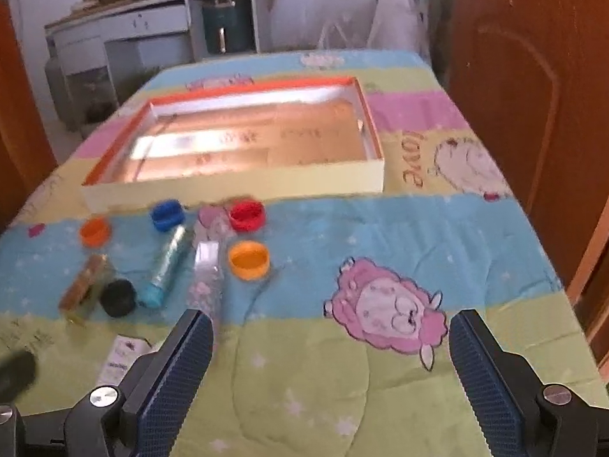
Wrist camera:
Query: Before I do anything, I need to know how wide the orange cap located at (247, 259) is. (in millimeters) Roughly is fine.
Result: 31
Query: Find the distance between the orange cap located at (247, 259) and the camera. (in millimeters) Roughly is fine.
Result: 288
